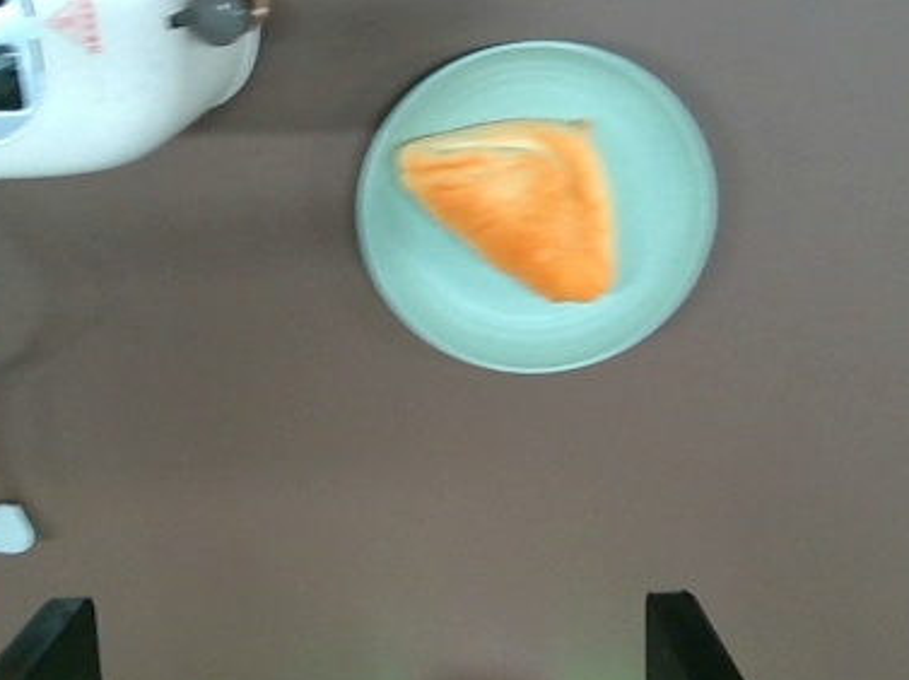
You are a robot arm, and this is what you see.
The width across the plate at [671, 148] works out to 21 cm.
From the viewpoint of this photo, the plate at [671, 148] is 52 cm away.
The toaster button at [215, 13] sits 38 cm from the camera.
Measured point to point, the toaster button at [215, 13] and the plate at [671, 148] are 27 cm apart.
